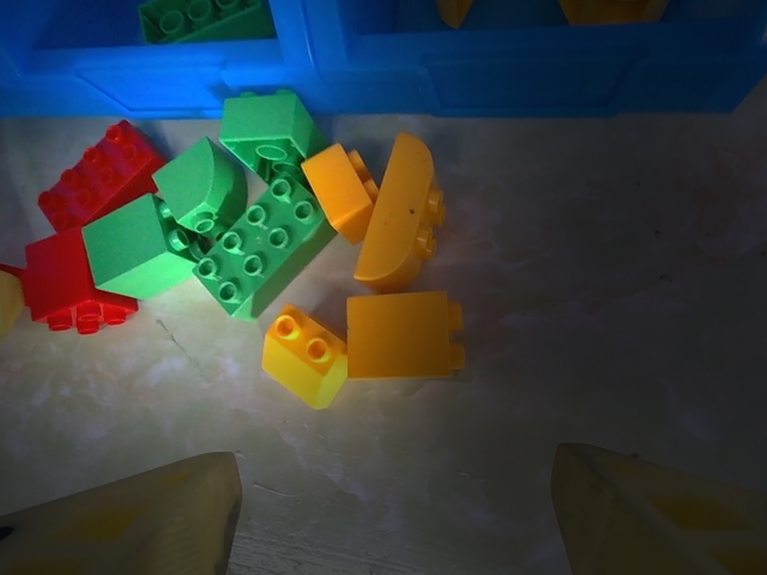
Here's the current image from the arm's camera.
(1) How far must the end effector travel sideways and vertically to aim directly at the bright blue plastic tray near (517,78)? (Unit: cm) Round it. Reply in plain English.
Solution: Approximately 5 centimetres to the right and 7 centimetres up.
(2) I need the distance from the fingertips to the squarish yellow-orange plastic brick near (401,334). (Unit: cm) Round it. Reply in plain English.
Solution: My estimate: 8 centimetres.
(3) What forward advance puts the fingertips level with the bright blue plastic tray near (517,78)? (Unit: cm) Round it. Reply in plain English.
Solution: Something like 12 centimetres.
